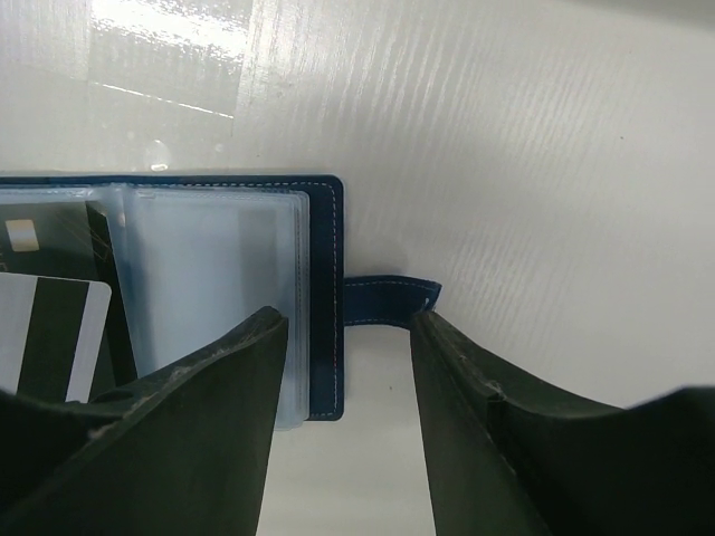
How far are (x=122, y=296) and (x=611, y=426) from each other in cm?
16.4

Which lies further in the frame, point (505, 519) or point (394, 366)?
point (394, 366)

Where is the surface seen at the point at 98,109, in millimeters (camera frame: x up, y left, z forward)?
(54, 89, 148)

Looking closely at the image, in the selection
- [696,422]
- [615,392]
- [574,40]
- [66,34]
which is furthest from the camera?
[615,392]

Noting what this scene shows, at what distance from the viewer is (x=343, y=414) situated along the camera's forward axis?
8.15 inches

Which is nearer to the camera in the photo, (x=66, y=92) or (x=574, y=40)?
(x=66, y=92)

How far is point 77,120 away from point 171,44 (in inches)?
1.64

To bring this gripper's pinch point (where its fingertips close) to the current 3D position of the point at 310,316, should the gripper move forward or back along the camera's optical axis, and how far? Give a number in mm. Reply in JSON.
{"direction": "forward", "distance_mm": 26}

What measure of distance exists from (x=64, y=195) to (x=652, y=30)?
9.10 inches

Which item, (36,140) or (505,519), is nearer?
(505,519)

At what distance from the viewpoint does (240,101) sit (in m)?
0.155

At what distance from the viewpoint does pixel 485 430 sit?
6.7cm

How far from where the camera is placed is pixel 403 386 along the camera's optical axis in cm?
20.8

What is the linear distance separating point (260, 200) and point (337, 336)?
0.065 meters

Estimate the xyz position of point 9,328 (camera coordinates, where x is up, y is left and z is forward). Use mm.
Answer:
(-20, 116, 144)

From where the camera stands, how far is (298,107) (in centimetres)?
16.0

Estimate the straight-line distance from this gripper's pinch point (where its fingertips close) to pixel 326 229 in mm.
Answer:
40

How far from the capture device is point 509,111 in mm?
174

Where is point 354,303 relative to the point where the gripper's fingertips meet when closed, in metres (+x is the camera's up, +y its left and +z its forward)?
(0.004, -0.001, 0.033)

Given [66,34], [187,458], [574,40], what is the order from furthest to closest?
1. [574,40]
2. [66,34]
3. [187,458]

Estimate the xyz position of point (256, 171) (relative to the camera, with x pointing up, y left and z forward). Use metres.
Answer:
(0.036, 0.038, 0.164)

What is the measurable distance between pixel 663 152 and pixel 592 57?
56mm

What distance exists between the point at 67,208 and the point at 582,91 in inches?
7.88

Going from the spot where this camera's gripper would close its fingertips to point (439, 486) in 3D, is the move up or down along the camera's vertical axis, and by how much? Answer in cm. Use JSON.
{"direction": "down", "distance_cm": 3.2}

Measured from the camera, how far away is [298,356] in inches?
7.04

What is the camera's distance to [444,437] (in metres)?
0.097

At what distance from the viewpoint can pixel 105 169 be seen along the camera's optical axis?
15.5 centimetres
